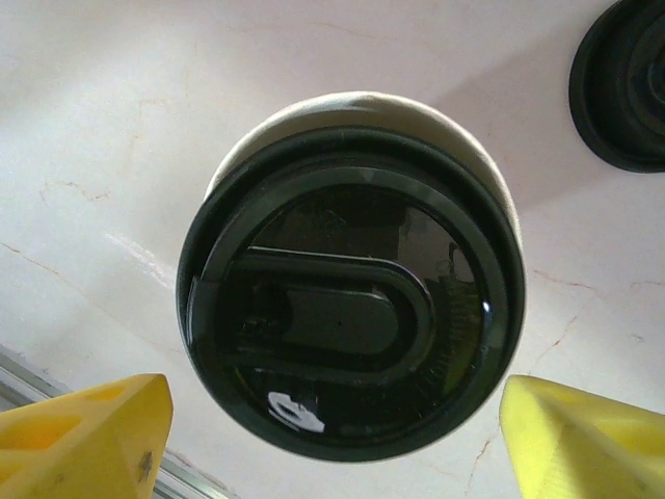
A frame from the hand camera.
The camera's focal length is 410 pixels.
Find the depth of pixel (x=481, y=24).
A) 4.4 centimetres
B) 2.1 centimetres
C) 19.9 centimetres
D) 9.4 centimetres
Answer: C
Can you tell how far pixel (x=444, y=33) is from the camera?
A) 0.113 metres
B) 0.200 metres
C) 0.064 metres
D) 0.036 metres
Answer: B
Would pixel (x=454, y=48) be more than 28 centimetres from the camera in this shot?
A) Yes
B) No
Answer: B
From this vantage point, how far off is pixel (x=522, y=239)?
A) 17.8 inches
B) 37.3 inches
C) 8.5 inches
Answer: C
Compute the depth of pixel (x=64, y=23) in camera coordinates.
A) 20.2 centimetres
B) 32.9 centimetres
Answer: A
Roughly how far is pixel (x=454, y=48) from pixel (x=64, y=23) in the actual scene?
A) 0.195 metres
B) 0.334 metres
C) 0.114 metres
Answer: A
